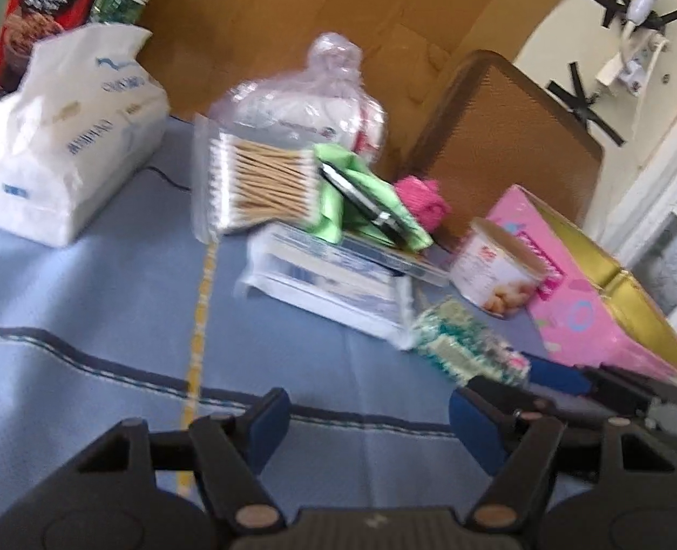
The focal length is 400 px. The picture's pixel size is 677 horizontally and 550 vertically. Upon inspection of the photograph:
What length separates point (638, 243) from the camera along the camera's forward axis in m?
0.665

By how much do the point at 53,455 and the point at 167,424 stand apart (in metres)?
0.047

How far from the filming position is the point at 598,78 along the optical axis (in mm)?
482

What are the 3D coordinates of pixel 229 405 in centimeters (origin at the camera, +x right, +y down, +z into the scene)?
(-4.6, 5.3, 15.5)

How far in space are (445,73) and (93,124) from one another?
17.39 inches

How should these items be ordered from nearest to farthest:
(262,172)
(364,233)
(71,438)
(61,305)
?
1. (71,438)
2. (61,305)
3. (262,172)
4. (364,233)

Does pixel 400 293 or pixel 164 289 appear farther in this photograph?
pixel 400 293

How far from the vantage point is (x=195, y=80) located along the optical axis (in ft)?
1.385

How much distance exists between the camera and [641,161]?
0.626 m

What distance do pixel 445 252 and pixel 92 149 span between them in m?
0.327

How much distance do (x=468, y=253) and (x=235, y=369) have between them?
0.769ft

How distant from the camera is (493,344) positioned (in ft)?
0.794

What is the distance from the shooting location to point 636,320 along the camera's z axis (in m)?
0.527

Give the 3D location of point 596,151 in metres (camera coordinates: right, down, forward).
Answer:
(0.441, -0.225, 0.569)

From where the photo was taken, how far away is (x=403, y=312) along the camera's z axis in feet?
0.793

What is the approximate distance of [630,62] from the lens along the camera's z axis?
0.420 m

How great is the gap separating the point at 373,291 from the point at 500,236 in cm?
16.3

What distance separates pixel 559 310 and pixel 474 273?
99 mm

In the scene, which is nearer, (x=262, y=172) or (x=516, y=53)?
(x=262, y=172)

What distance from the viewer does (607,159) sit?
0.611 m

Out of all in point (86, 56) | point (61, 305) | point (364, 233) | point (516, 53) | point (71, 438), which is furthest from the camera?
point (516, 53)

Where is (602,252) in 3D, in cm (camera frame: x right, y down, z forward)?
(43.3, -4.4, 55.9)

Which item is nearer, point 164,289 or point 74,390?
point 74,390
